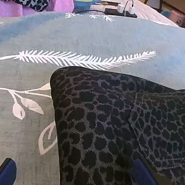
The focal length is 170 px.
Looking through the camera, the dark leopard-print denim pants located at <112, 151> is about 4.7 inches away.
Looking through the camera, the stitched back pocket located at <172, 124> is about 6.5 inches away.
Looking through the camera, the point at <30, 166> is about 5.9 inches away.
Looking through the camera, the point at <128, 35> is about 14.8 inches away.
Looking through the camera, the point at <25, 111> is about 7.8 inches away.
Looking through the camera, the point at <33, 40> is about 11.9 inches away.
